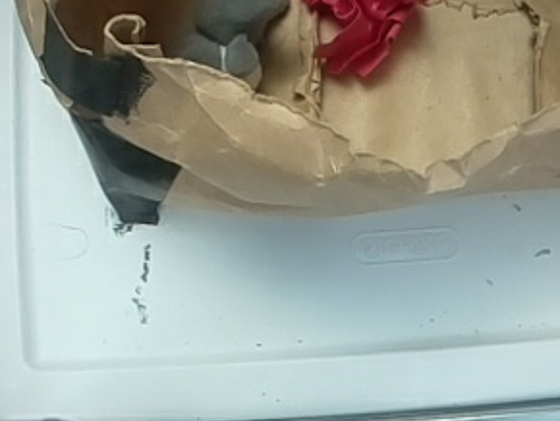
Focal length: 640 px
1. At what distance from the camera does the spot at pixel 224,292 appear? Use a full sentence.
In camera coordinates, the spot at pixel 224,292 has a depth of 29.1 centimeters.
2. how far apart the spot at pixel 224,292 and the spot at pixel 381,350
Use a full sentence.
The distance separating the spot at pixel 224,292 and the spot at pixel 381,350 is roughly 7.5 centimeters.
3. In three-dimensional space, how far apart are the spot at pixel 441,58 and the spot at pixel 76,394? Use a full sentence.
Going straight from the spot at pixel 441,58 to the spot at pixel 76,394 covers 22.9 centimeters.
